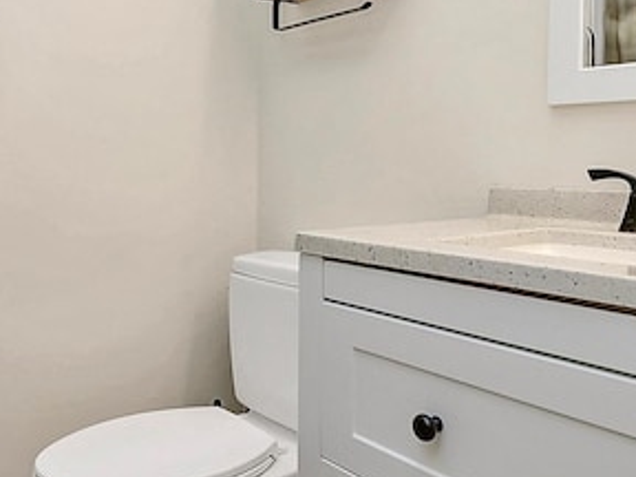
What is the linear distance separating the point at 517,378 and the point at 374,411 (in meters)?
0.23

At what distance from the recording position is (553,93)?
134cm

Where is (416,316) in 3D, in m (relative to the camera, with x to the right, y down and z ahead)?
(0.12, 0.10, 0.95)

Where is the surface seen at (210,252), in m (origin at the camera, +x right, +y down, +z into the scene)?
(-0.31, 0.04, 2.00)

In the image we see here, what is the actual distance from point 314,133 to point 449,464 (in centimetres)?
110

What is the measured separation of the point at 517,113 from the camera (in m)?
1.41

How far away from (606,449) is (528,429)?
0.08 m

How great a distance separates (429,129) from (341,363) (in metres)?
0.69

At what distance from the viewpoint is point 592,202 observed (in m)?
1.29

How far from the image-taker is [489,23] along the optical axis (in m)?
1.44

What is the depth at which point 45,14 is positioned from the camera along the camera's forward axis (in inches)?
64.1

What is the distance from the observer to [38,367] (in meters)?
1.71

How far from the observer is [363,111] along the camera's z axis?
5.63ft

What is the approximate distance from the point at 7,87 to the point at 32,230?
1.15 ft

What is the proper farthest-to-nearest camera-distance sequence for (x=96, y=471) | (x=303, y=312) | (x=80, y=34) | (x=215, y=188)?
(x=215, y=188)
(x=80, y=34)
(x=96, y=471)
(x=303, y=312)

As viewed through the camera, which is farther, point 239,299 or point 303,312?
point 239,299

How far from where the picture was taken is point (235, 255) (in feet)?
6.74

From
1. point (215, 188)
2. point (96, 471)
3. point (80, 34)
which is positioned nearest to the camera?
point (96, 471)

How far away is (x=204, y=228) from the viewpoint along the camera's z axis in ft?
6.50

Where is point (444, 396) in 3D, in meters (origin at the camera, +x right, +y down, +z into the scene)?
(0.15, 0.19, 0.92)

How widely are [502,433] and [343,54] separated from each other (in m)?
1.13

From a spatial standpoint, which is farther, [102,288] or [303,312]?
[102,288]
